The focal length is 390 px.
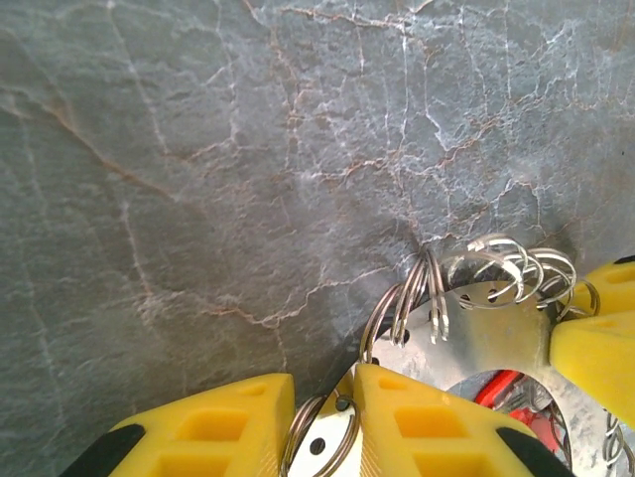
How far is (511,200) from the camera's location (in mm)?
120

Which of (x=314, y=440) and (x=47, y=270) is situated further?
(x=314, y=440)

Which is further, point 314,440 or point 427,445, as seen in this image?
point 314,440

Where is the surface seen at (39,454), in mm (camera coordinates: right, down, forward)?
(-48, 37, 67)

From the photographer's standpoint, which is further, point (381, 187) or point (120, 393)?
point (381, 187)

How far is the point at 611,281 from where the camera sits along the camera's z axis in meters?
0.142

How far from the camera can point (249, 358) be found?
3.33 inches

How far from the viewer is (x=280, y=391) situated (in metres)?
0.079

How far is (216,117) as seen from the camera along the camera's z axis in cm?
6.9

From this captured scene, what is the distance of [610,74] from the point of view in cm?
13.1

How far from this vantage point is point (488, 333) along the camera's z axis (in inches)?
4.78

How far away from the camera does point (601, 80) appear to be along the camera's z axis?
0.425 ft

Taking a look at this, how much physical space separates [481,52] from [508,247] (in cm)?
6.0

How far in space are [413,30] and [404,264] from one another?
55 millimetres

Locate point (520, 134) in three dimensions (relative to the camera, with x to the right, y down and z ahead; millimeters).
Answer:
(61, -31, 114)

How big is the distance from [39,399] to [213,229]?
41 millimetres

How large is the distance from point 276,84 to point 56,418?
0.071m
